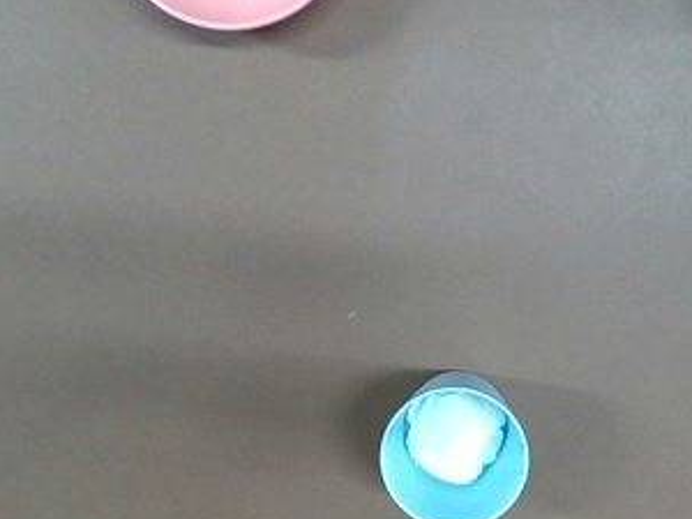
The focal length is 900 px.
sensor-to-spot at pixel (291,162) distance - 53.2 cm
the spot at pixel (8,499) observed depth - 58.5 cm
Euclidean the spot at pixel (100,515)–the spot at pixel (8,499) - 6.0 cm
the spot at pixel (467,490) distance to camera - 50.7 cm
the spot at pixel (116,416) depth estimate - 56.7 cm
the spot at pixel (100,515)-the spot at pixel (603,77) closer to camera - the spot at pixel (603,77)
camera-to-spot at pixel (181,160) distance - 54.2 cm
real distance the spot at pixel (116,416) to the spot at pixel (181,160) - 16.4 cm
